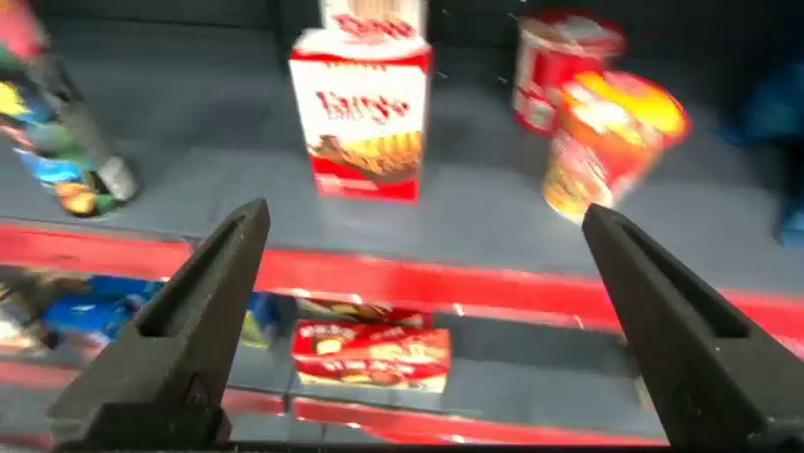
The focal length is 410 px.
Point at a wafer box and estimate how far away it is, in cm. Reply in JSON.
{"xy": [362, 107], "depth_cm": 32.8}
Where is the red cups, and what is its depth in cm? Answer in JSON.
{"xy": [609, 132], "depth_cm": 30.2}
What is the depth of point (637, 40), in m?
0.503
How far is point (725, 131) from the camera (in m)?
0.474
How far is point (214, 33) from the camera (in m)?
0.535
